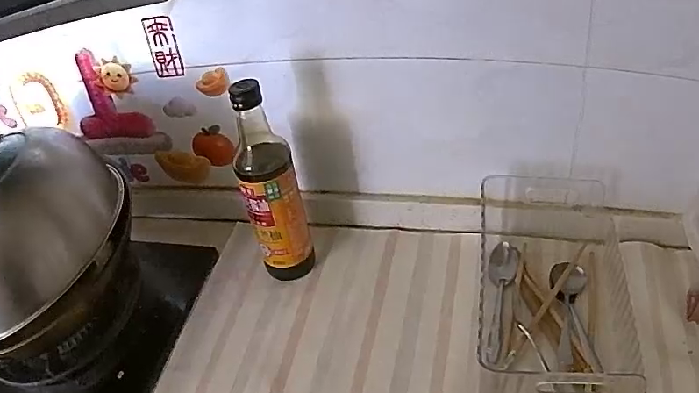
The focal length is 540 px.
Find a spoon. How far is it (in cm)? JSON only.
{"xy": [576, 281], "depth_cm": 59.5}
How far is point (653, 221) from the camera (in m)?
0.61
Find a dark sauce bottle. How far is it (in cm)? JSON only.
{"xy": [264, 170], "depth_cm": 51.9}
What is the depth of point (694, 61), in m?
0.47
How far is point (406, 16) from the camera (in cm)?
48.9
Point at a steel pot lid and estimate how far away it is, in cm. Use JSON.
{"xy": [10, 229], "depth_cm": 40.3}
